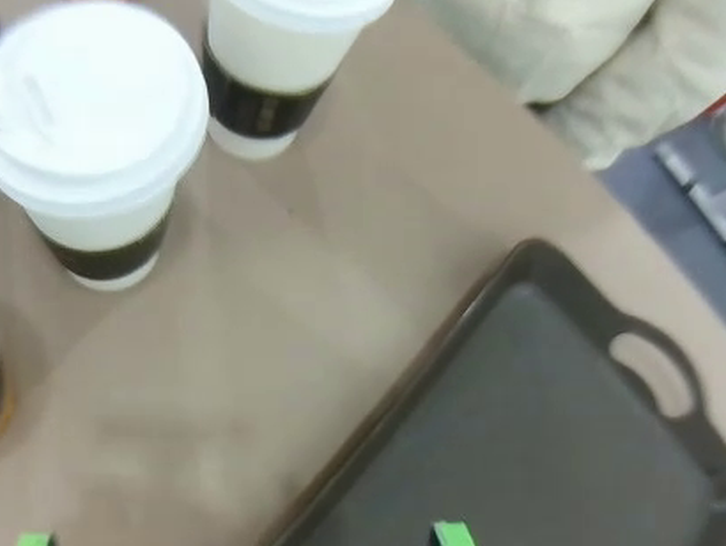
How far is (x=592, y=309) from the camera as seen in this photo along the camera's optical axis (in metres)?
0.429

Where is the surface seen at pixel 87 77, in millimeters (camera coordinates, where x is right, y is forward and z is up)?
(-96, 208, 72)

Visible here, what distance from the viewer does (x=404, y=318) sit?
1.318 feet

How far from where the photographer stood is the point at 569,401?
42.0 cm

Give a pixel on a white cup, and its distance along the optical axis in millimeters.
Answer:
(84, 126), 202 millimeters

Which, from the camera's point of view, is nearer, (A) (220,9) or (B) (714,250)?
(A) (220,9)

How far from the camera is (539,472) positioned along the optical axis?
0.398m

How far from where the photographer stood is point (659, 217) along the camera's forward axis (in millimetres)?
1826

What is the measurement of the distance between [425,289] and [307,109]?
13.7 cm

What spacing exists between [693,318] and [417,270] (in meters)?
0.250

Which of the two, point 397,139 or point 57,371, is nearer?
point 57,371

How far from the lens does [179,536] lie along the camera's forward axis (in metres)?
0.323

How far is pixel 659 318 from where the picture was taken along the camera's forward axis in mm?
470

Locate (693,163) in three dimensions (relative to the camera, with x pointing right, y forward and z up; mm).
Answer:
(1114, 1961, 390)

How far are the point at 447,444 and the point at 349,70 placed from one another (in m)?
0.265

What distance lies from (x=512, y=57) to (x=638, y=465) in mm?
346

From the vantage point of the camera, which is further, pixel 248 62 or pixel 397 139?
pixel 397 139

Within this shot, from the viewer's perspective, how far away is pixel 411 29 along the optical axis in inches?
18.77
